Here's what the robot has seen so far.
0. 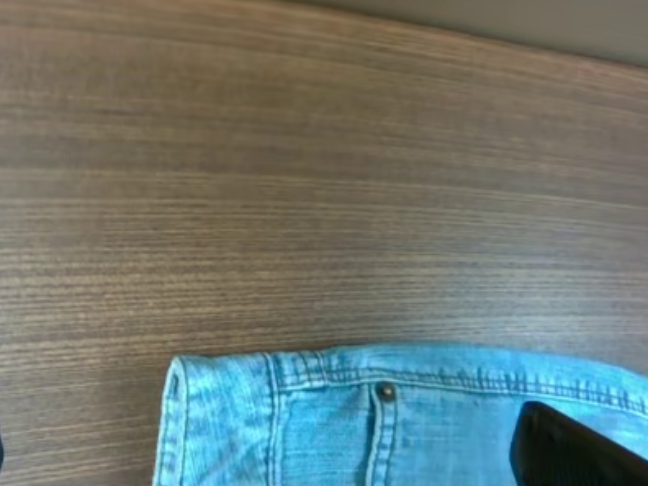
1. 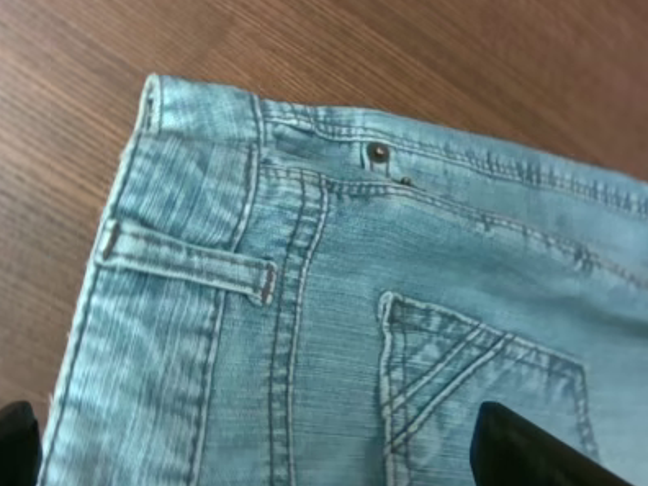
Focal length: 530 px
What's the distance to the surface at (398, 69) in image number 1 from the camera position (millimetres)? Looks like 238 millimeters.
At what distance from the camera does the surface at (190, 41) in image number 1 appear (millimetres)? 202 millimeters, roughly.
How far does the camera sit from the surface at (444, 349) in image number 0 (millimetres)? Roughly 262 millimeters.
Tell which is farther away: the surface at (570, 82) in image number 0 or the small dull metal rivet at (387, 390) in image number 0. That would be the surface at (570, 82) in image number 0.
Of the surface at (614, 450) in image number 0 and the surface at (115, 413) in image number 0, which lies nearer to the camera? It's the surface at (614, 450) in image number 0.
